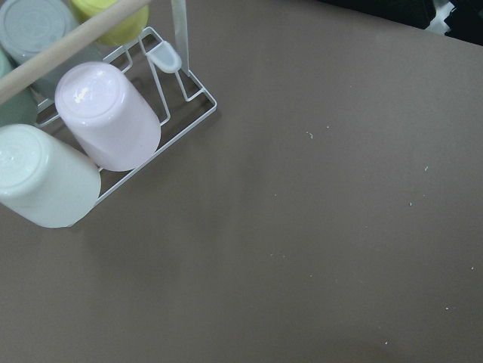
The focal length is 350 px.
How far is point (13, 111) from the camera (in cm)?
30.2
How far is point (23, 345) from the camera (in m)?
0.377
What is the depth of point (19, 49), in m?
0.268
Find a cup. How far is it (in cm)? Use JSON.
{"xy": [113, 122], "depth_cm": 27.5}
